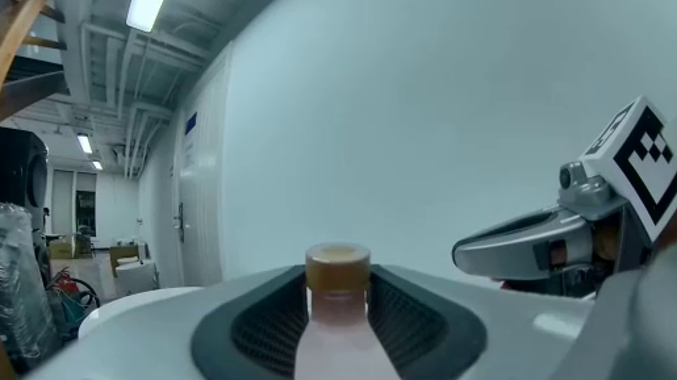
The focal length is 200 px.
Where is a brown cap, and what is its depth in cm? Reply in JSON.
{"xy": [335, 267], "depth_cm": 8.0}
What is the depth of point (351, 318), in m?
0.085
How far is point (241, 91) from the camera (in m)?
0.869
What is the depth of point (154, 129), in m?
1.995
